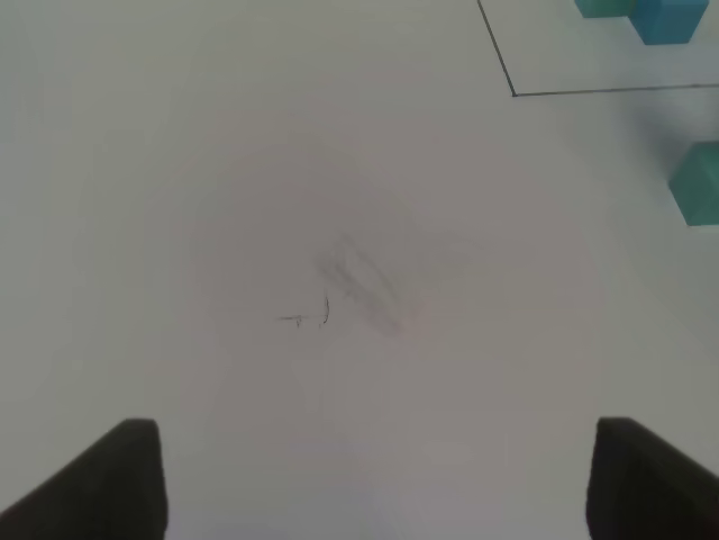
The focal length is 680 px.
At what distance from the camera does pixel <561, 474> appear? (Unit: meters) Its depth is about 0.377 m.
Estimate how far pixel <624, 140> lies from the template @ <607, 68> in the physical scene. (Unit: meters) About 0.085 m.
How distant is pixel <470, 37> from pixel <30, 453>? (Unit: meters) Roughly 0.460 m.
